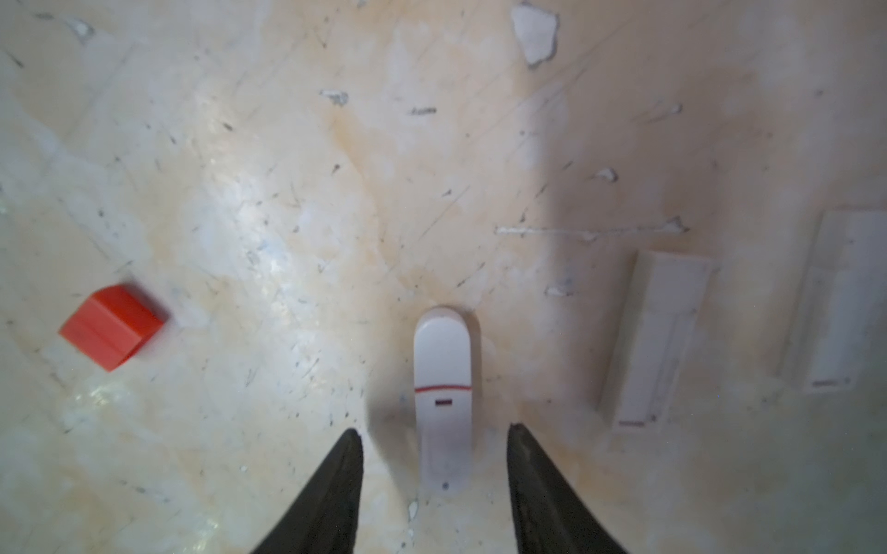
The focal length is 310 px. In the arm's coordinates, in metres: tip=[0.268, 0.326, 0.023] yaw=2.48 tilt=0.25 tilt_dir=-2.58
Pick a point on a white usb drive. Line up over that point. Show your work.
White usb drive: pixel (442, 354)
Where the gripper would land: (434, 431)
Offset right in the image ≈ 0.003 m
Offset up in the image ≈ 0.025 m
Image right, in the arm's axes = (cos(yaw), sin(yaw)) = (cos(2.48), sin(2.48)) = (-0.789, 0.614)
Image up, in the arm's axes = (-sin(yaw), cos(yaw)) = (-0.614, -0.789)
Move = offset right * image right + offset up * image up = 0.003 * (-0.789, 0.614) + 0.025 * (-0.614, -0.789) = (-0.018, -0.018) m
New position = tip + move = (0.268, 0.326) + (-0.018, -0.018) = (0.250, 0.308) m
Length of the move = sqrt((-0.018)^2 + (-0.018)^2) = 0.025 m
Lined up before moving (within 0.02 m)? 0.025 >= 0.02, so no
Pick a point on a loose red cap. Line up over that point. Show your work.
Loose red cap: pixel (113, 326)
Where the gripper would land: (434, 431)
Offset right in the image ≈ -0.087 m
Offset up in the image ≈ 0.037 m
Image right, in the arm's axes = (cos(yaw), sin(yaw)) = (cos(2.48), sin(2.48)) = (-0.789, 0.614)
Image up, in the arm's axes = (-sin(yaw), cos(yaw)) = (-0.614, -0.789)
Move = offset right * image right + offset up * image up = -0.087 * (-0.789, 0.614) + 0.037 * (-0.614, -0.789) = (0.046, -0.083) m
New position = tip + move = (0.268, 0.326) + (0.046, -0.083) = (0.314, 0.243) m
Length of the move = sqrt(0.046^2 + (-0.083)^2) = 0.095 m
Lined up before moving (within 0.02 m)? 0.095 >= 0.02, so no
